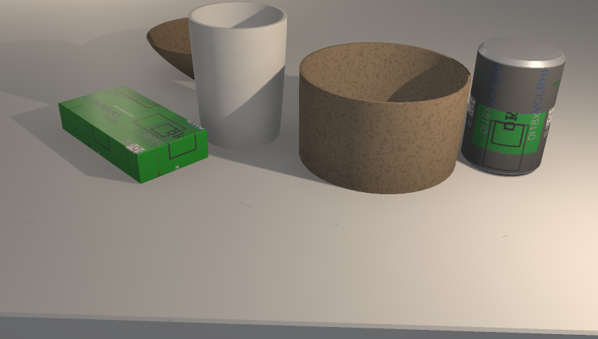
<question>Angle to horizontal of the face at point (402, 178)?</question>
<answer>88°</answer>
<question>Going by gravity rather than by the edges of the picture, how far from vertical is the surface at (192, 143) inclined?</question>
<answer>0°</answer>
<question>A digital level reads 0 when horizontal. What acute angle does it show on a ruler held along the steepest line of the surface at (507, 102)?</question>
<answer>90°</answer>
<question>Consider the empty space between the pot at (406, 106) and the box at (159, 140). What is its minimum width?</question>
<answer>8.5 cm</answer>
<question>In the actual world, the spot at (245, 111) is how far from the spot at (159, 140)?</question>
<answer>8.4 cm</answer>
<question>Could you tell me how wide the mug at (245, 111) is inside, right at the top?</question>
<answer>8.5 cm</answer>
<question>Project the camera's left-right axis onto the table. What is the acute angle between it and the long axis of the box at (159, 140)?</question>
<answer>46°</answer>
